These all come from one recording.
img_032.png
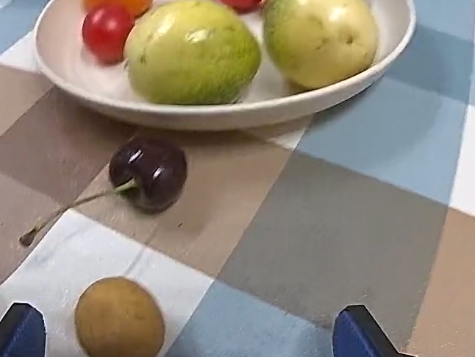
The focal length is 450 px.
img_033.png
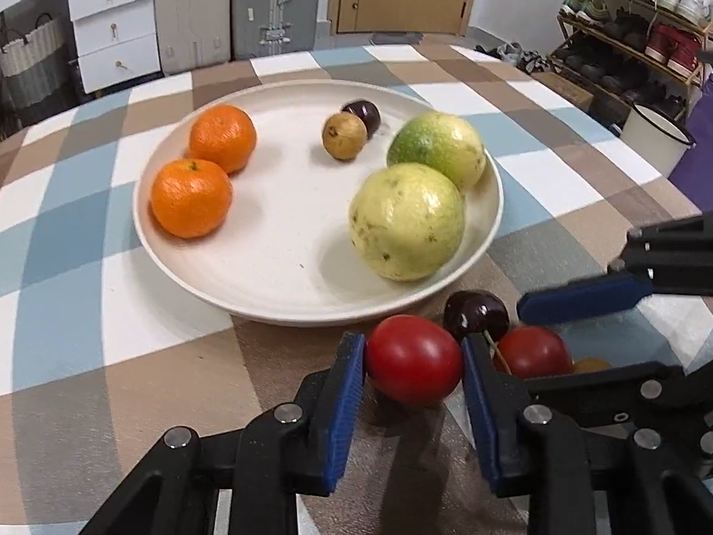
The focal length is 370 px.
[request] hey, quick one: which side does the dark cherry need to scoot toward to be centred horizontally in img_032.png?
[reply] right
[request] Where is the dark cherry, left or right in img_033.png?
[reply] right
